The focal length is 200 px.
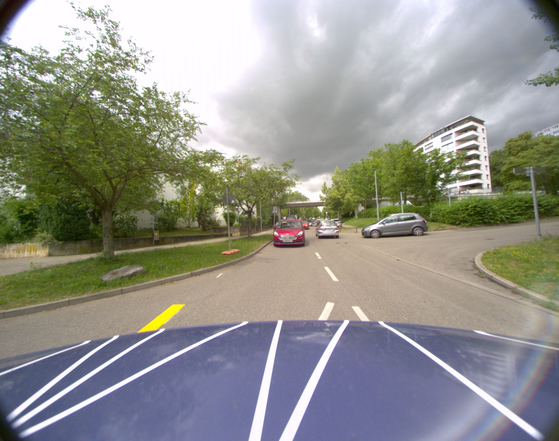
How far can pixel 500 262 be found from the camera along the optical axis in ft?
19.2

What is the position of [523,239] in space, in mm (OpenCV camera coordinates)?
(11642, 796, 9426)

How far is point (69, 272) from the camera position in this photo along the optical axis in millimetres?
6559

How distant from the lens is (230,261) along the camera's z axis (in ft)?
25.2

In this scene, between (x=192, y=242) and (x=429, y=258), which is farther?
(x=192, y=242)

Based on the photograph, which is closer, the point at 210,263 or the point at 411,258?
the point at 210,263

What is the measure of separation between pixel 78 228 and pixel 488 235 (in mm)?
23324

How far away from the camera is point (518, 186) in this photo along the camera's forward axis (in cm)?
1479

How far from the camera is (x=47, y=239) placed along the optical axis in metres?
10.1

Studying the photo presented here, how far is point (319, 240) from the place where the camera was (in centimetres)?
1527

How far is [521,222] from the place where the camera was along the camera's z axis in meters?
14.0

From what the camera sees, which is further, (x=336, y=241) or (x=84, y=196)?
(x=336, y=241)

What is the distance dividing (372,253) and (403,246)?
2753 mm

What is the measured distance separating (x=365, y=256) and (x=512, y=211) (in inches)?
555

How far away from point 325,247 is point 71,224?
14.1m

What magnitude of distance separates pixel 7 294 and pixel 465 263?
1269 cm

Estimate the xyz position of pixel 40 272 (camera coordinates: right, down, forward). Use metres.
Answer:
(-8.62, 1.80, 7.06)

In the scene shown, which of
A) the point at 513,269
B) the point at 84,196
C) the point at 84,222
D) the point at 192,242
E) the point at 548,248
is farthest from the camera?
the point at 192,242

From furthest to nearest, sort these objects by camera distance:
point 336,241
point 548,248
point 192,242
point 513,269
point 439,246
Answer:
point 192,242 > point 336,241 > point 439,246 > point 548,248 > point 513,269

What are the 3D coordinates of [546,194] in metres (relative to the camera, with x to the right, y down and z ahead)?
(19.94, -2.15, 14.74)

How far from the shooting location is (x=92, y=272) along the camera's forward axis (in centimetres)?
623

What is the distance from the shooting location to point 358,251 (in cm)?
1038

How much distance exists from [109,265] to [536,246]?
1469cm
